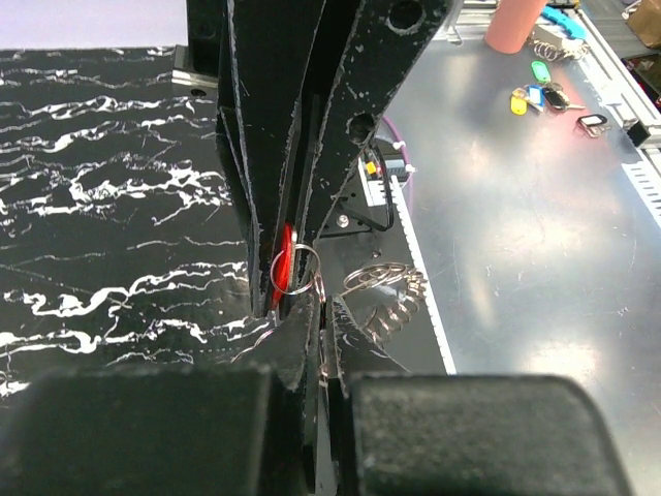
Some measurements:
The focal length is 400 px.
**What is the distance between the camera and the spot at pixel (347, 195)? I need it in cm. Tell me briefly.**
From the lens, the spot at pixel (347, 195) is about 47.7 cm away.

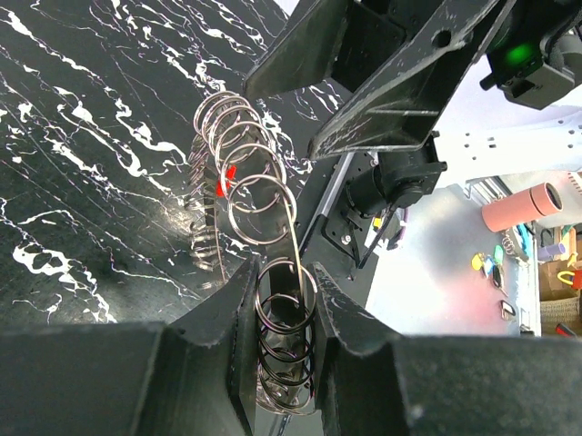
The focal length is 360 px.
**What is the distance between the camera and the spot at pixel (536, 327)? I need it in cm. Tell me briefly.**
From the lens, the spot at pixel (536, 327) is about 75.2 cm away.

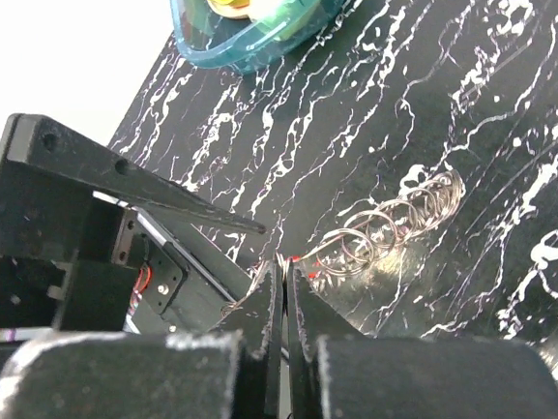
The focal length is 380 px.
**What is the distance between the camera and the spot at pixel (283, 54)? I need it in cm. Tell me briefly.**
From the lens, the spot at pixel (283, 54) is about 51.6 cm away.

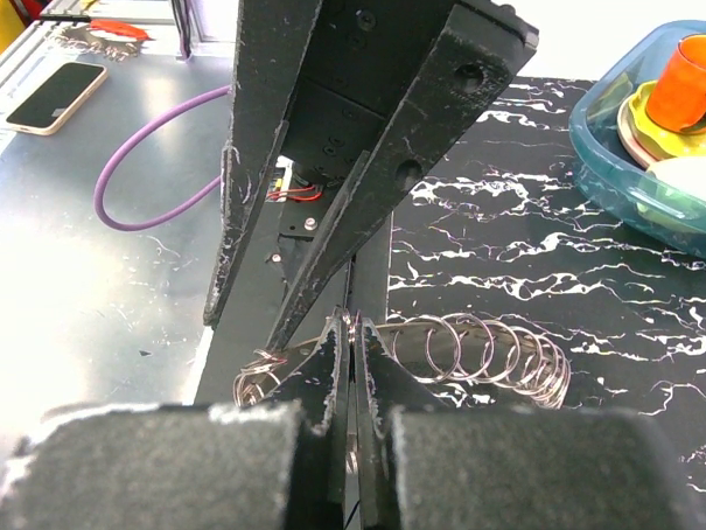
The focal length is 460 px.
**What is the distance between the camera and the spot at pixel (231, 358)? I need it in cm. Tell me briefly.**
From the lens, the spot at pixel (231, 358) is about 41.6 cm away.

